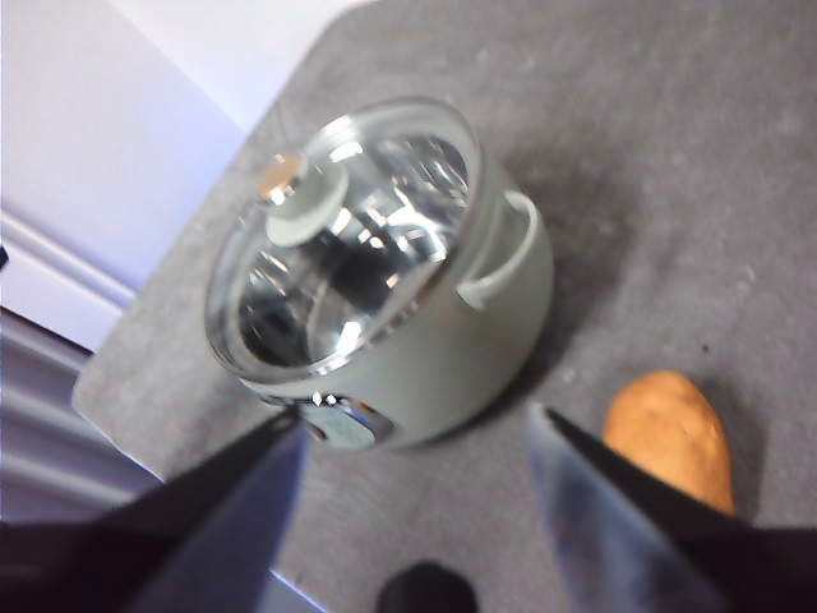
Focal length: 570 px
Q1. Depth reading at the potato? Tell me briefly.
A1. The depth is 0.293 meters.

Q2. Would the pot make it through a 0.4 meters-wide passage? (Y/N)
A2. Y.

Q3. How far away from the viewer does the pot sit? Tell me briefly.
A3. The depth is 0.328 meters.

